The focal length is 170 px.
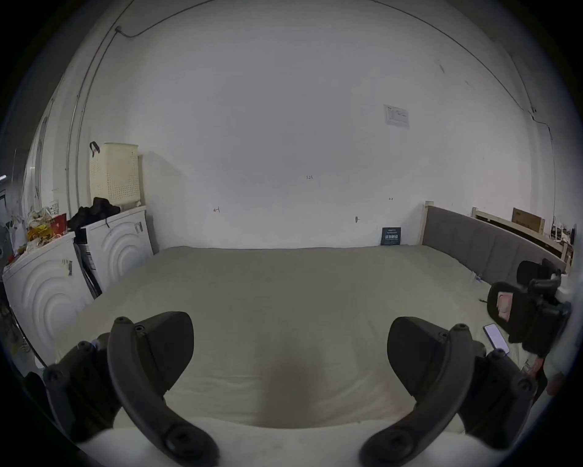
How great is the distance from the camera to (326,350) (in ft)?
1.324

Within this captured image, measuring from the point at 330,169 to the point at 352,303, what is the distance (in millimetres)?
837

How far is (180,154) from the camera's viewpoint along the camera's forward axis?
3.371 feet

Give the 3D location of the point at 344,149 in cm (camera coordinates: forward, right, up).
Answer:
(103.8, 34.8, 56.0)

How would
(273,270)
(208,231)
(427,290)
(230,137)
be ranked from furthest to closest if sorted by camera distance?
(208,231) → (230,137) → (273,270) → (427,290)

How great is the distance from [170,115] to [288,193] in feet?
3.754

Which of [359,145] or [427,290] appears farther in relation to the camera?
[359,145]

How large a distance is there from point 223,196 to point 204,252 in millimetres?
406

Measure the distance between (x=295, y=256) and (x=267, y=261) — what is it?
0.173 metres

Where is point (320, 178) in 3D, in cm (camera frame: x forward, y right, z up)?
(109.3, 19.1, 36.3)

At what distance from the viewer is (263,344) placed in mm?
426

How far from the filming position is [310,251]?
1.087 meters

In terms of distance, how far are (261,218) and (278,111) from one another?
73.7 centimetres

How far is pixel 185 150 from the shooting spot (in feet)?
3.354

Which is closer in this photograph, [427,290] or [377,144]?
[427,290]

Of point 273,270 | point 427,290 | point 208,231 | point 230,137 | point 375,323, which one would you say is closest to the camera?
point 375,323

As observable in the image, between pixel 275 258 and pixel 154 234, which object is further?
pixel 154 234

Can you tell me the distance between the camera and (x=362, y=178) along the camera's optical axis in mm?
1092

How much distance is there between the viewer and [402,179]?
1083mm

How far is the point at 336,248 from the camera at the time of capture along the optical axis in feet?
3.722

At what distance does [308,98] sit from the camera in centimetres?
93.7

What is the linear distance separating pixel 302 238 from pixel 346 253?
32.0 cm

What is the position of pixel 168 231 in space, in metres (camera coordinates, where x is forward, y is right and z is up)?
(1.187, -0.995, 0.020)
